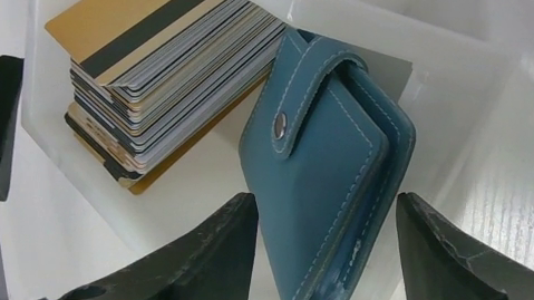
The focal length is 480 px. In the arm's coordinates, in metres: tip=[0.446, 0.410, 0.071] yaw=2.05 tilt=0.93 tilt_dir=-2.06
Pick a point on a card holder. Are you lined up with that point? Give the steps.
Card holder: pixel (328, 167)
Where the gripper would land, going straight down: (324, 200)
Error right in the image ≈ 0.001 m
Error up in the image ≈ 0.011 m
Image right, in the arm's axes = (cos(yaw), sin(yaw)) = (cos(2.05), sin(2.05)) = (-0.461, 0.887)
Image up, in the arm's axes = (-sin(yaw), cos(yaw)) = (-0.887, -0.461)
Move = error right × image right + error up × image up = 0.001 × (-0.461, 0.887) + 0.011 × (-0.887, -0.461) = (-0.010, -0.004) m
Goal = tip + move = (0.446, 0.410) + (-0.010, -0.004) = (0.436, 0.406) m
Length of the move = √((-0.010)² + (-0.004)²) = 0.011 m
Lined up (within 0.02 m)? 0.011 < 0.02, so yes
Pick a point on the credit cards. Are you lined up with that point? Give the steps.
Credit cards: pixel (161, 56)
Where the gripper would land, going straight down: (324, 200)
Error right in the image ≈ -0.074 m
Error up in the image ≈ 0.045 m
Image right, in the arm's axes = (cos(yaw), sin(yaw)) = (cos(2.05), sin(2.05)) = (-0.461, 0.887)
Image up, in the arm's axes = (-sin(yaw), cos(yaw)) = (-0.887, -0.461)
Move = error right × image right + error up × image up = -0.074 × (-0.461, 0.887) + 0.045 × (-0.887, -0.461) = (-0.006, -0.086) m
Goal = tip + move = (0.446, 0.410) + (-0.006, -0.086) = (0.440, 0.324) m
Length of the move = √((-0.006)² + (-0.086)²) = 0.086 m
Lined up (within 0.02 m)? 0.086 ≥ 0.02, so no
